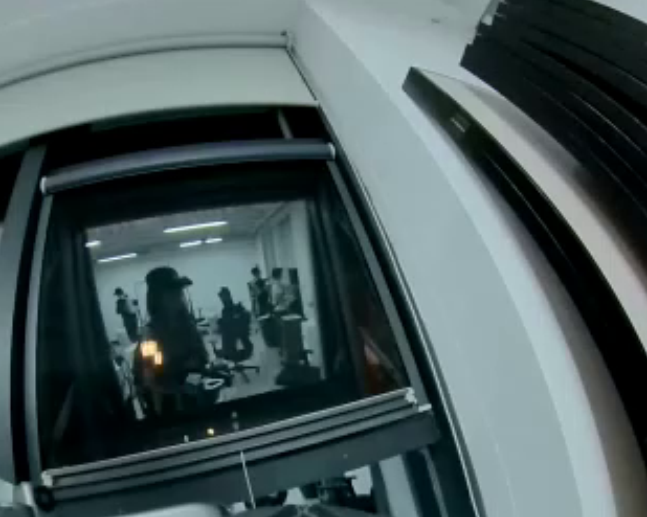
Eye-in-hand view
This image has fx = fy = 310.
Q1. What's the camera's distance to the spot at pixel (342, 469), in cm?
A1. 53.0 centimetres.

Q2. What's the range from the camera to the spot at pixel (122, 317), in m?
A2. 0.671 metres.

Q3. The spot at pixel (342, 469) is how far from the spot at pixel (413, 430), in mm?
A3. 185 millimetres.

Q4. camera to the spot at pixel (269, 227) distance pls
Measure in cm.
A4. 91.7 centimetres.

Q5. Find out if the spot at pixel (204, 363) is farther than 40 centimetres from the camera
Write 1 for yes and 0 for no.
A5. 1

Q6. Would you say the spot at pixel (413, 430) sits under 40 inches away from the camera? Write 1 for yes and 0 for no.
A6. 1

